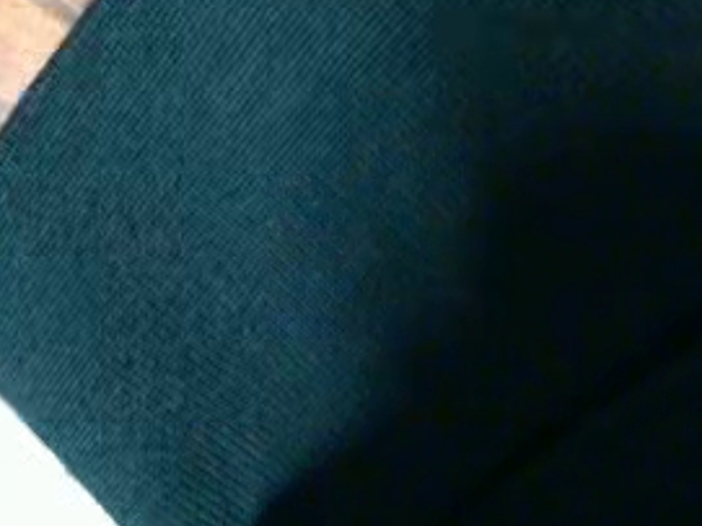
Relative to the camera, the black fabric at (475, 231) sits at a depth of 9.5 cm.
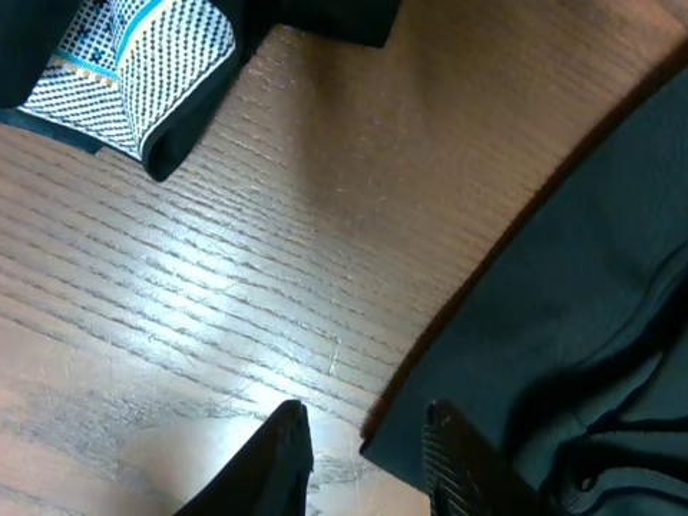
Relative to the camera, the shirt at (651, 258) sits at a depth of 17.7 cm.
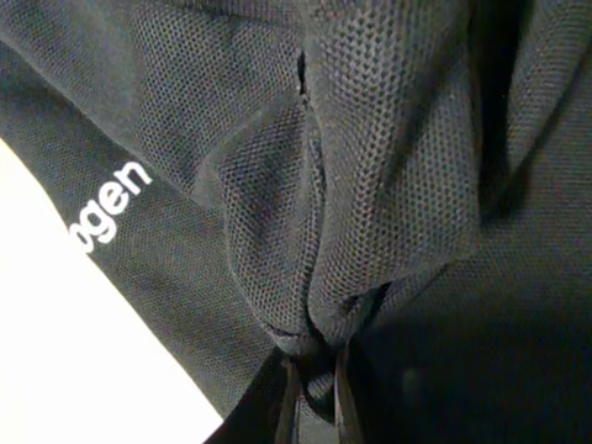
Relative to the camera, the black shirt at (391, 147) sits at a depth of 6.9 cm.
